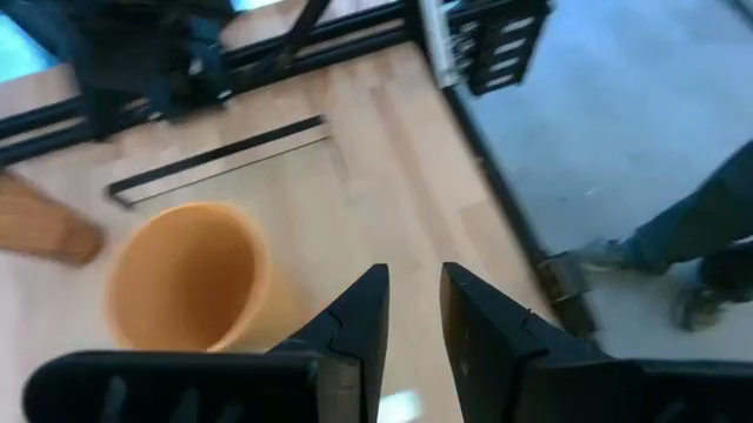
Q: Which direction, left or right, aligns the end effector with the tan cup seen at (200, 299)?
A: left
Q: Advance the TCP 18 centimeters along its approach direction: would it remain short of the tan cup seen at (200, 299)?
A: nope
